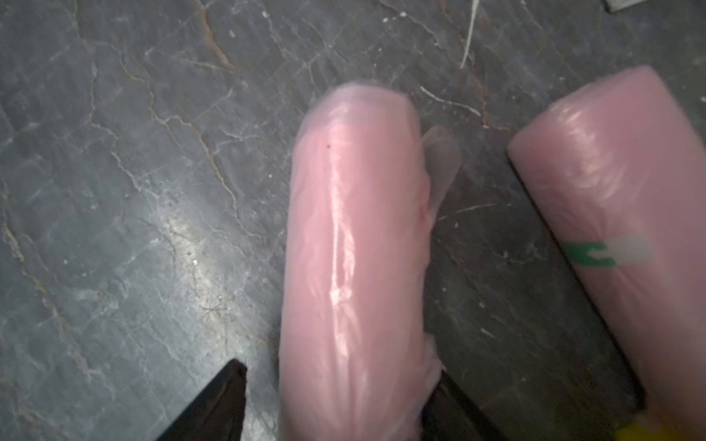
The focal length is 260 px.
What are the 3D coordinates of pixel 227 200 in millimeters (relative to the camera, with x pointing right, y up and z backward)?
(-59, 9, -117)

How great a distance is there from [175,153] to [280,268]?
70 mm

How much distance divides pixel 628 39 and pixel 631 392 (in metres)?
0.16

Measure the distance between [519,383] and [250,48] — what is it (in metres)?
0.20

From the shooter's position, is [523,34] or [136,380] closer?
[136,380]

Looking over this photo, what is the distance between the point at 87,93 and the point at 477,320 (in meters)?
0.21

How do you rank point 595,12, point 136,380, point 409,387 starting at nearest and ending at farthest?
1. point 409,387
2. point 136,380
3. point 595,12

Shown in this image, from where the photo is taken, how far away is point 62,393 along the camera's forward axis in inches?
4.02

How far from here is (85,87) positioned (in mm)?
113

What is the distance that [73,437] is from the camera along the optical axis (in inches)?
3.99

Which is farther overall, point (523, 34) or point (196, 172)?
point (523, 34)

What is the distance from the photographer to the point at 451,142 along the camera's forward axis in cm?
13.2

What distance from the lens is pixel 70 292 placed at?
0.347 ft

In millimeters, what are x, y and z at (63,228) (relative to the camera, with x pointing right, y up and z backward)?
(-130, -3, -107)

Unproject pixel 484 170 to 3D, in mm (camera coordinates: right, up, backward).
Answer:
(64, 23, -132)

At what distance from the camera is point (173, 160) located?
0.379ft

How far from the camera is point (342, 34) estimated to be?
5.11 inches

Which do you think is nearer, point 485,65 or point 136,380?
point 136,380

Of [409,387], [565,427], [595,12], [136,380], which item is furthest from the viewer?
[595,12]

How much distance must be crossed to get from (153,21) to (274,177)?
9.2 centimetres

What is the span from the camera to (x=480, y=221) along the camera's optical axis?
130mm

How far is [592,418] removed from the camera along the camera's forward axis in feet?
0.42
